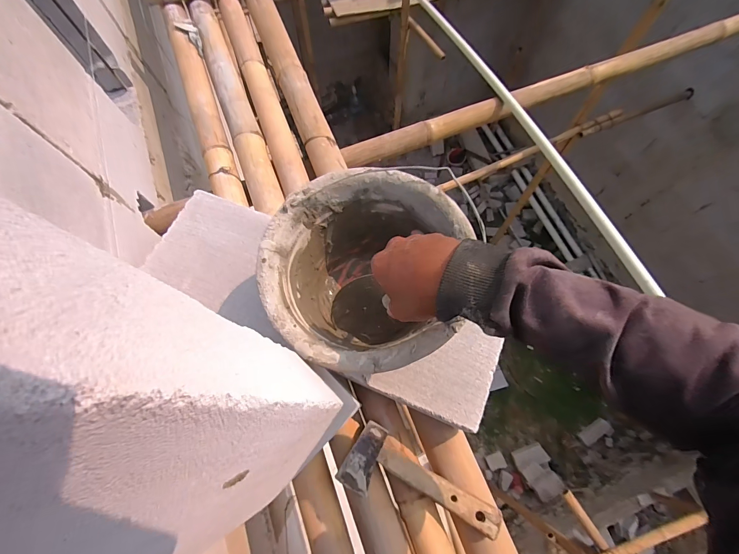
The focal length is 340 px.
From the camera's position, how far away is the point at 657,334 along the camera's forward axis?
0.727 ft

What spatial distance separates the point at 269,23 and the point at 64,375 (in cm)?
110.1

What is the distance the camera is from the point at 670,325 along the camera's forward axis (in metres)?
0.221

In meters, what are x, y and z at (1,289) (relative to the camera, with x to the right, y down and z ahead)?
(-0.071, 0.002, 0.065)

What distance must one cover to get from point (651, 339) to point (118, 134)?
0.971 m

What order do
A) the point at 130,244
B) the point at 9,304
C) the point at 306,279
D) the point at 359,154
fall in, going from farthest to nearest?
the point at 359,154 → the point at 130,244 → the point at 306,279 → the point at 9,304

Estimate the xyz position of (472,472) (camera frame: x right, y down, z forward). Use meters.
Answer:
(0.158, 0.301, 0.525)

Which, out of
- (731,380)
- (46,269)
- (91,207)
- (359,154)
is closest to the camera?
(46,269)

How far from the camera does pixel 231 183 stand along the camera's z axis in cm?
73.1

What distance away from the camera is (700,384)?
214 millimetres

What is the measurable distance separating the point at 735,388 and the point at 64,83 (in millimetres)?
948

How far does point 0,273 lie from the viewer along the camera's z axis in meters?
0.069

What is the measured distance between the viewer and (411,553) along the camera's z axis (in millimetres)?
504

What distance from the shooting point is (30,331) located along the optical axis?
6.3cm

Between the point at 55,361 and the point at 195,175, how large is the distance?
1.292 m

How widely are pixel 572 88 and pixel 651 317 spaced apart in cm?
97.9

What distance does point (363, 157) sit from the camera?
0.858 metres

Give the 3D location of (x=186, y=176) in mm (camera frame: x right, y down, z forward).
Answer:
(-604, -333, 1129)

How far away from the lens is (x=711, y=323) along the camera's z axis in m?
0.219

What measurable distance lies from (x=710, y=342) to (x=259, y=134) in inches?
32.40

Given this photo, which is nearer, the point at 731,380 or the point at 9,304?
the point at 9,304

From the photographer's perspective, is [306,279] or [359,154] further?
[359,154]

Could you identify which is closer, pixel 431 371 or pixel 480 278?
pixel 480 278
